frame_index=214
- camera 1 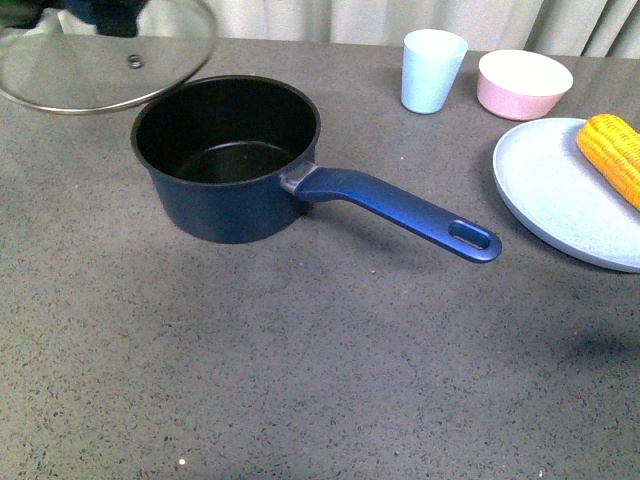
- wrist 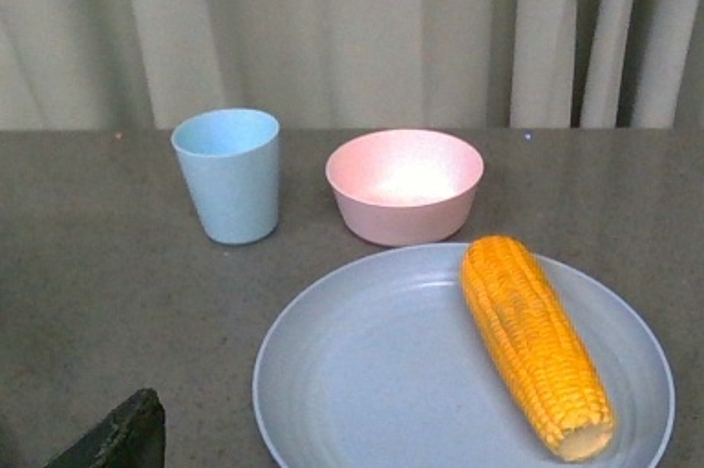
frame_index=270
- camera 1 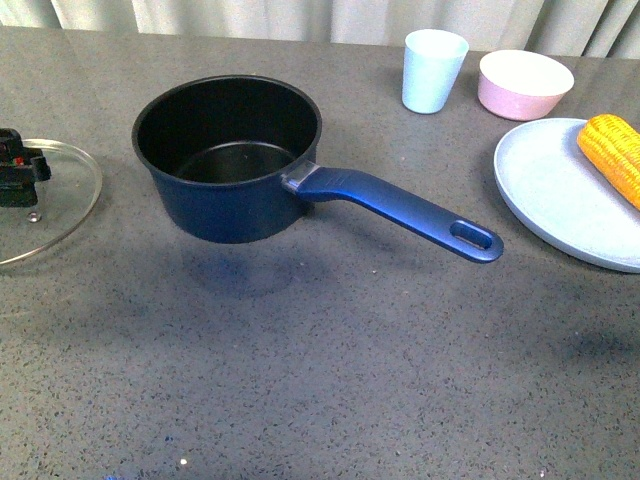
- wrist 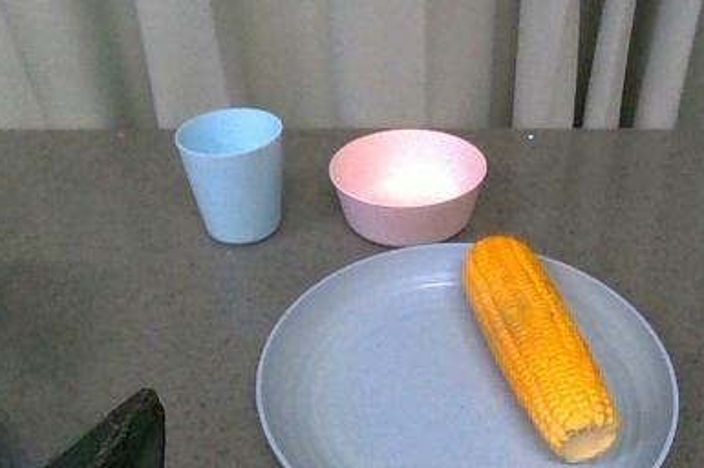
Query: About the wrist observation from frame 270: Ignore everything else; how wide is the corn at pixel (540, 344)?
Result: 48 millimeters.
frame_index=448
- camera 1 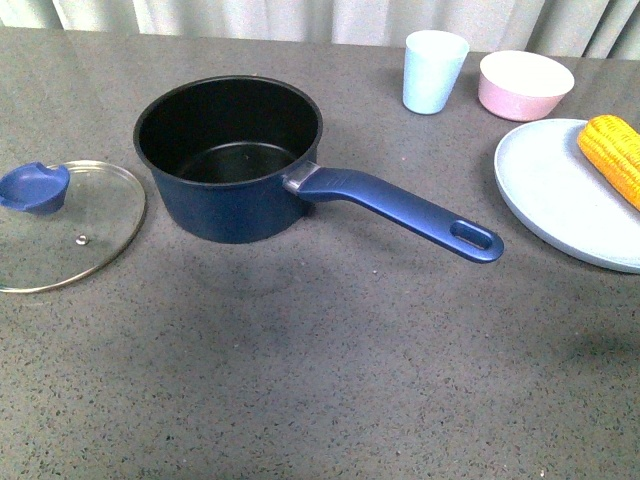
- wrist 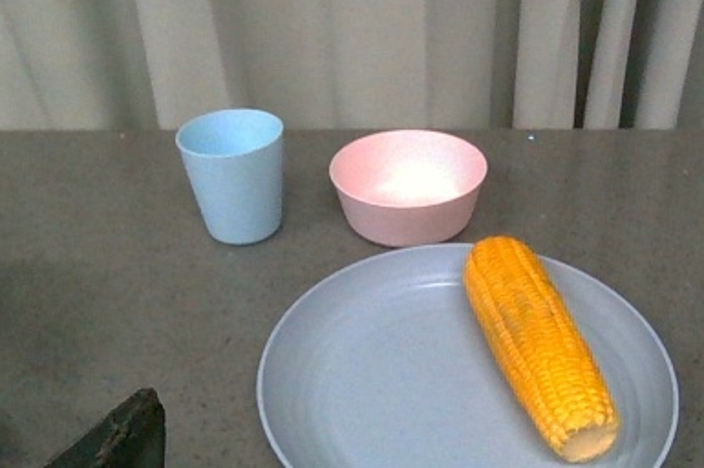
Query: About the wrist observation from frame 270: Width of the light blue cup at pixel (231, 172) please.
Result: 67 millimeters.
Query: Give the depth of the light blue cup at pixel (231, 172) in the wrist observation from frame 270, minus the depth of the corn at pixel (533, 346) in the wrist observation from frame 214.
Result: 122 millimeters.
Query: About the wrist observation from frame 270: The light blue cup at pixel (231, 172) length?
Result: 104 millimeters.
